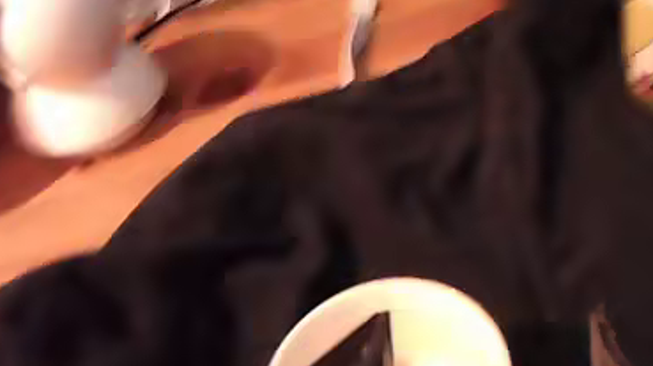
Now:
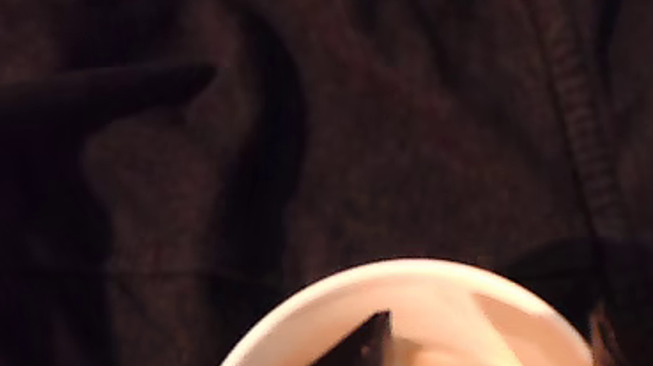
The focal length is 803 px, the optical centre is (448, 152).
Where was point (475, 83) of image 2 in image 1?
[462, 236]
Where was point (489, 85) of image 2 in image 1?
[471, 237]
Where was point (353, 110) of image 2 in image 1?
[384, 256]
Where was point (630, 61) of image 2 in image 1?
[563, 216]
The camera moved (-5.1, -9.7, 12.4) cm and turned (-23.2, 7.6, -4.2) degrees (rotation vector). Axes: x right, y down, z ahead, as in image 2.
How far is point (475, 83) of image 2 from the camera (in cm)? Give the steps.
Same point in image 1: (462, 236)
Lens distortion: small
Without the rotation = (462, 236) rotated by (23.2, -7.6, 4.2) degrees = (358, -101)
Disparity in y = -101 - 83 = -184 px
Pixels from centre = -101 - 152 = -253 px
Depth = (focal length * move down - pixels from centre * move ahead) / disparity = (803 * (-9.7) - (-253) * 12.4) / (-184) = (-7789.1 - (-3137.2)) / (-184) = -4651.9 / (-184) = 25.3 cm
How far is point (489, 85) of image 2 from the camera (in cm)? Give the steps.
Same point in image 1: (471, 237)
Lens distortion: small
Without the rotation = (471, 237) rotated by (23.2, -7.6, 4.2) degrees = (367, -99)
Disparity in y = -99 - 85 = -184 px
Pixels from centre = -99 - 152 = -251 px
Depth = (focal length * move down - pixels from centre * move ahead) / disparity = (803 * (-9.7) - (-251) * 12.4) / (-184) = (-7789.1 - (-3112.4)) / (-184) = -4676.7 / (-184) = 25.4 cm
